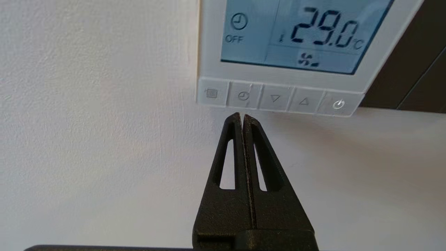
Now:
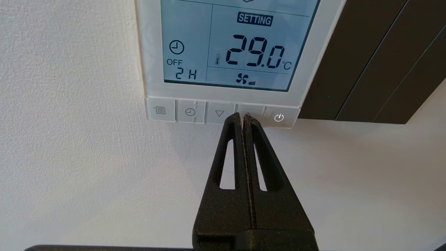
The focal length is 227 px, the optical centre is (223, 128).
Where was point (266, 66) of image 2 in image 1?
[334, 45]
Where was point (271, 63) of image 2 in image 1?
[340, 41]
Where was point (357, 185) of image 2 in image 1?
[403, 183]
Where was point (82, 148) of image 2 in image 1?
[120, 134]
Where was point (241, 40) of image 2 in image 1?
[312, 14]
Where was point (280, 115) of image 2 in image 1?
[340, 102]
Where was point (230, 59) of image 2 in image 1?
[296, 36]
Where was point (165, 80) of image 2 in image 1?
[221, 59]
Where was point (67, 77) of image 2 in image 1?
[113, 58]
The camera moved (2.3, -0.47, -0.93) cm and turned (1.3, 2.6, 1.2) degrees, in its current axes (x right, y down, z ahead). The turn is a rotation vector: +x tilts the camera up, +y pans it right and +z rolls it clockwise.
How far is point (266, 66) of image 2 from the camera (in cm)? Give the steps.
Match in image 1: (334, 45)
Lens distortion: small
Without the rotation = (334, 45) rotated by (-1.3, -2.6, -1.2) degrees = (319, 50)
Parallax in x = 319 - 266 = 53 px
Pixels from centre = 319 - 223 = 96 px
Depth = (focal length * move right - pixels from centre * move ahead) / parallax = (227 * 2.3 - 96 * (-0.93)) / 53 = (522.1 - (-89.28)) / 53 = 611.38 / 53 = 11.5 cm
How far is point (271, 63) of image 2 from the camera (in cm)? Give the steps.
Match in image 1: (340, 41)
Lens distortion: small
Without the rotation = (340, 41) rotated by (-1.3, -2.6, -1.2) degrees = (325, 46)
Parallax in x = 325 - 271 = 54 px
Pixels from centre = 325 - 223 = 102 px
Depth = (focal length * move right - pixels from centre * move ahead) / parallax = (227 * 2.3 - 102 * (-0.93)) / 54 = (522.1 - (-94.86)) / 54 = 616.96 / 54 = 11.4 cm
